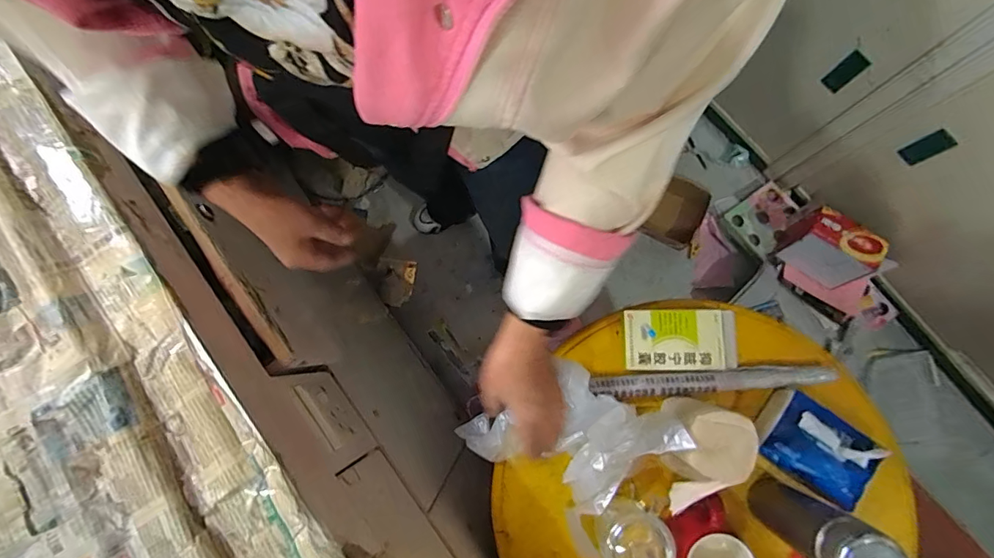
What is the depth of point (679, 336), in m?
0.66
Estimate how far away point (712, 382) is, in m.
0.64
